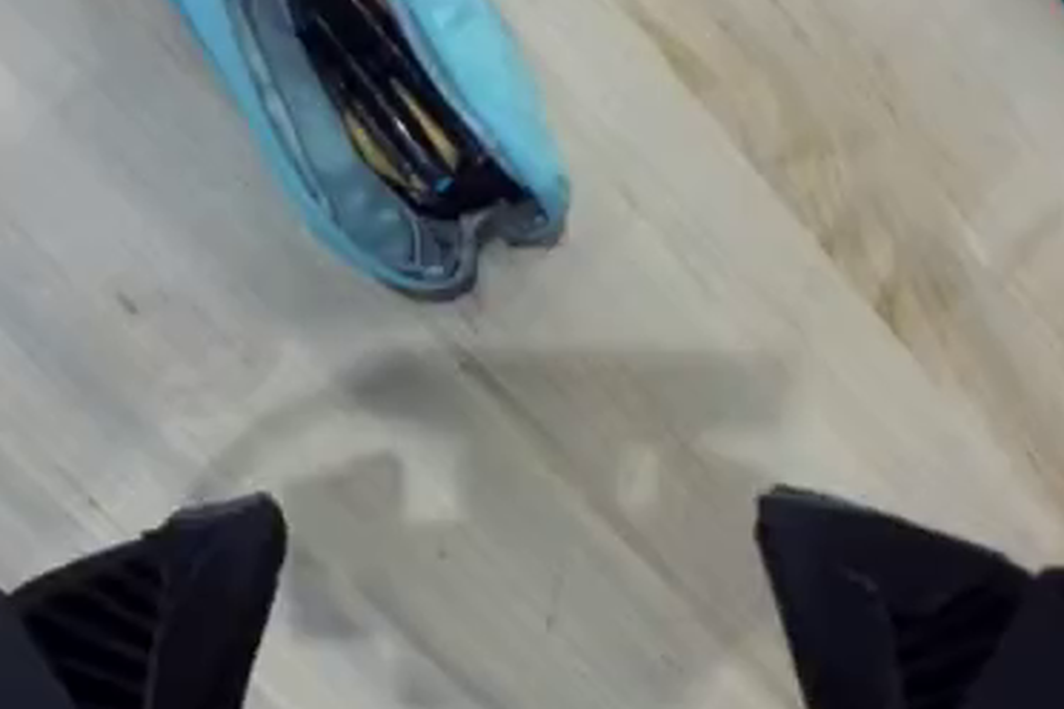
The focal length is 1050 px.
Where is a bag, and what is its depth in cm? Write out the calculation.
Position in the image: (358, 41)
Endpoints: (261, 146), (495, 13)
Apparent size = sqrt((495 - 261)**2 + (146 - 13)**2) = 269 px
Real size ~ 8.1 cm
Distance from the camera = focal length * real size / apparent size = 1050 * 8.1 / 269 = 31.6 cm
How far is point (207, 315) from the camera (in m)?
0.391
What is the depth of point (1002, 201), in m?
0.421
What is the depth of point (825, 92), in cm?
40.7
